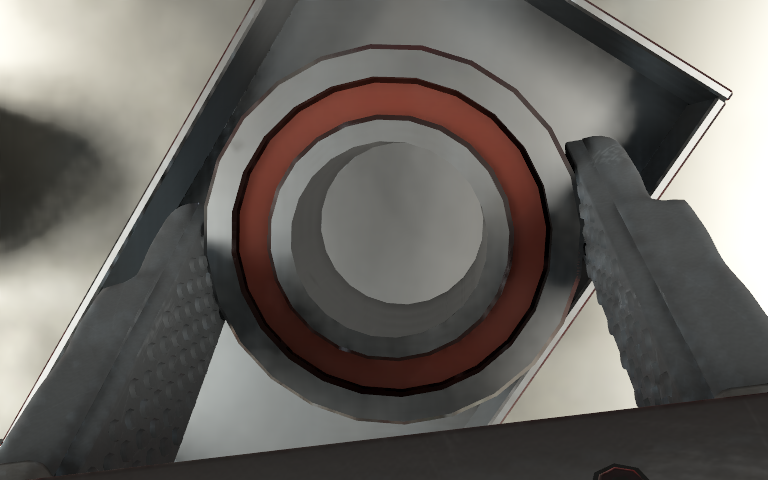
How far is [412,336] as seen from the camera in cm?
13.8

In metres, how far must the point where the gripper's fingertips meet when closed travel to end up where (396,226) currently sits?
0.067

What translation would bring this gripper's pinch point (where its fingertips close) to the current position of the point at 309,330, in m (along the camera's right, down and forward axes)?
(-0.017, 0.024, -0.011)

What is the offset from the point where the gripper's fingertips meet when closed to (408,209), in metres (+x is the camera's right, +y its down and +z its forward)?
(0.006, -0.003, 0.066)

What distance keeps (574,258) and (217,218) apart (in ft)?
0.226

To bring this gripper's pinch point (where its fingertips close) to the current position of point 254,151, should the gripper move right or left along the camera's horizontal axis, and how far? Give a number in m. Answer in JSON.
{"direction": "left", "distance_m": 0.027}

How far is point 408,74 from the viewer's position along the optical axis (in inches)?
5.18

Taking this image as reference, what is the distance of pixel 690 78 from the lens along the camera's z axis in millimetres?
182

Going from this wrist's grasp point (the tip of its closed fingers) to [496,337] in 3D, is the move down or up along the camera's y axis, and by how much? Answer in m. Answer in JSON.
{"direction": "down", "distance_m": 0.025}

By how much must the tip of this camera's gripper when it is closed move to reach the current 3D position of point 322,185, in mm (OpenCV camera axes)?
(-15, -6, 2)

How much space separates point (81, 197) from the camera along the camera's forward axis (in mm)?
233

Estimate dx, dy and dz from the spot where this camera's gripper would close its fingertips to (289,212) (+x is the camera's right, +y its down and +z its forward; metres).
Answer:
(-0.020, 0.001, -0.015)

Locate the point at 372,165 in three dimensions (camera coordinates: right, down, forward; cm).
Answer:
(-0.4, -2.3, 21.9)

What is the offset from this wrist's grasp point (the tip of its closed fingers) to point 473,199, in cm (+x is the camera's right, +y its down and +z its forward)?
(2.5, -0.6, 6.4)

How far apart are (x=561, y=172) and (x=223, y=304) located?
0.230 feet

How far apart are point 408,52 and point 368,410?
6.9cm

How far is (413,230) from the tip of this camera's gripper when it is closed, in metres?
0.067

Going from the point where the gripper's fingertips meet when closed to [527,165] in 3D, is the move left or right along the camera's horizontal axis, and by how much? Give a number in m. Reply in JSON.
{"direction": "right", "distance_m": 0.025}

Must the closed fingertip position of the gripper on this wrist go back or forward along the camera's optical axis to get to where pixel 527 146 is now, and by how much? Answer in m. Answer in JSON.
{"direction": "back", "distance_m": 0.022}

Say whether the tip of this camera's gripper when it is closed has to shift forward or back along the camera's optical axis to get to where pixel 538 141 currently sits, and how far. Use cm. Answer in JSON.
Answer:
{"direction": "back", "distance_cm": 2.2}
